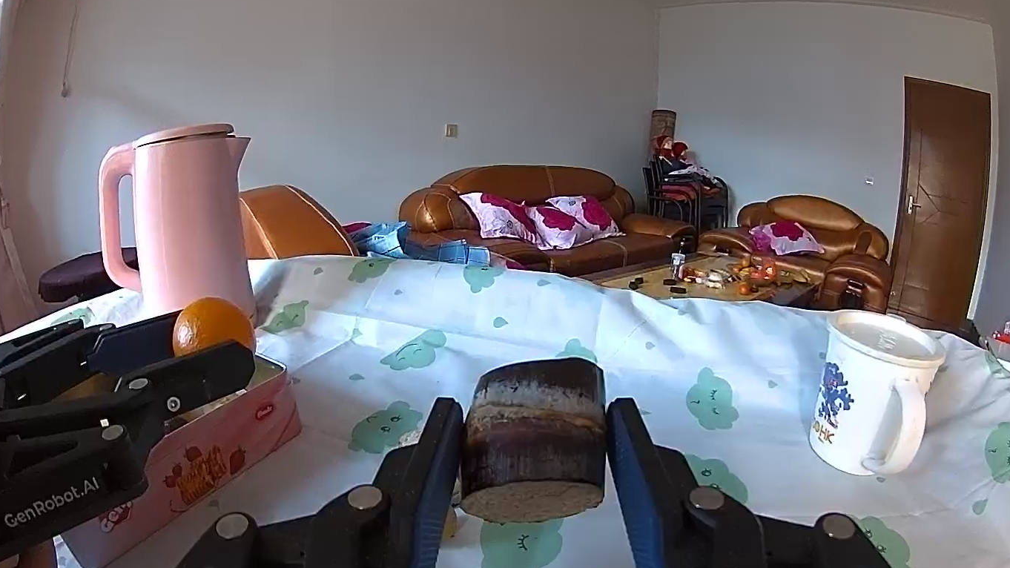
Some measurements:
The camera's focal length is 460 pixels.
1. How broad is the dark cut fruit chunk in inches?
1.4 inches
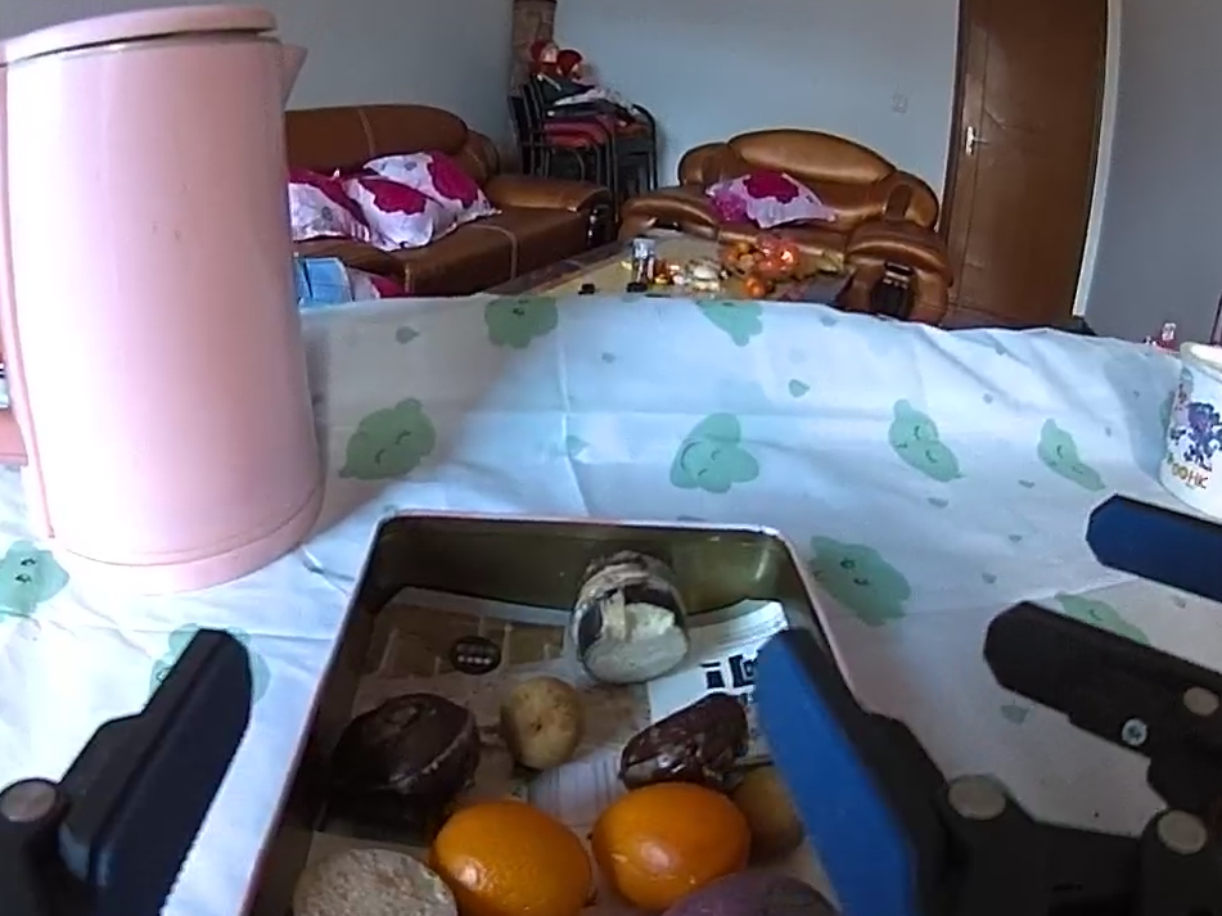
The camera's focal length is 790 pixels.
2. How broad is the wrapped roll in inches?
1.5 inches
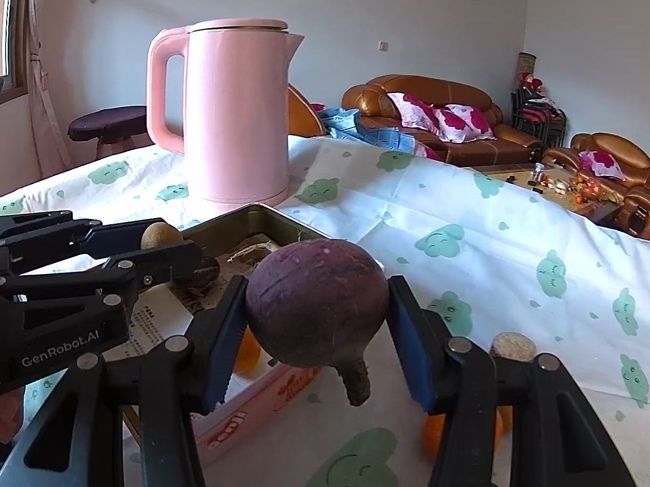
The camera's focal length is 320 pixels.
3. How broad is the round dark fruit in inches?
1.8 inches
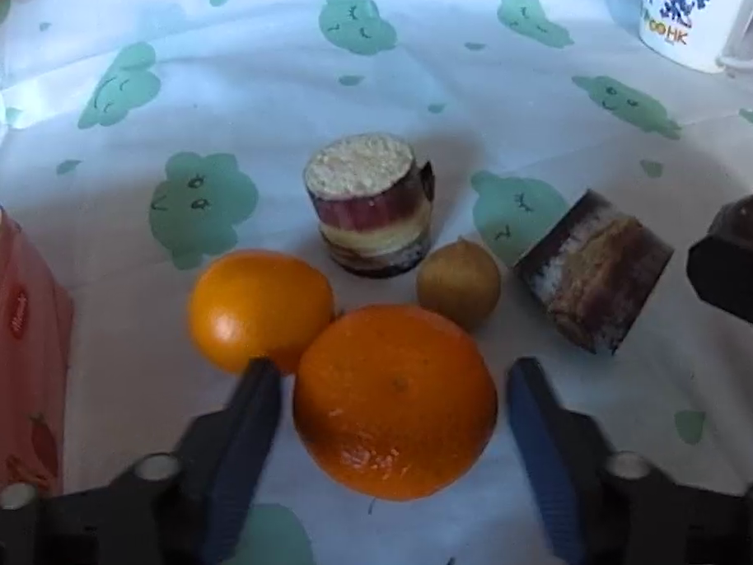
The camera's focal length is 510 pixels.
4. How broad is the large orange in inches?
1.8 inches
